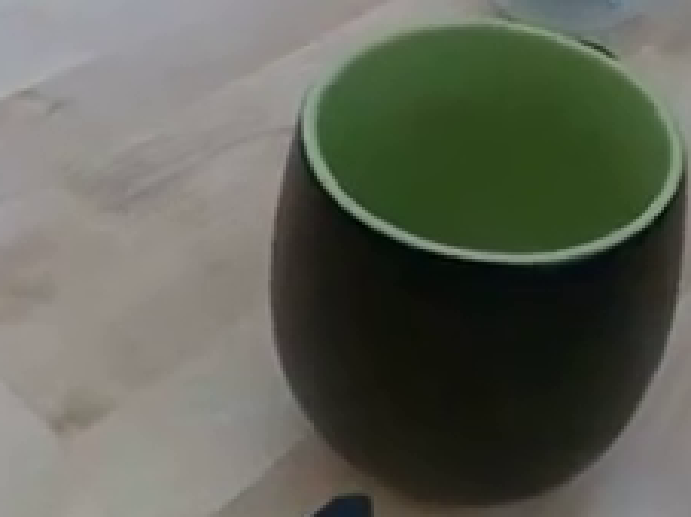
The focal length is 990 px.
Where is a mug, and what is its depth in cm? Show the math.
Location: (515, 220)
Edge pixels: (477, 22), (477, 500)
Span in pixels = 500 - 22 = 478 px
Real span ≈ 11.8 cm
Depth = focal length * real span / span in pixels = 990 * 11.8 / 478 = 24.4 cm
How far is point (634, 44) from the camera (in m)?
0.435
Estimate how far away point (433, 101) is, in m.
0.250
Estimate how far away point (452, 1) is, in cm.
44.1
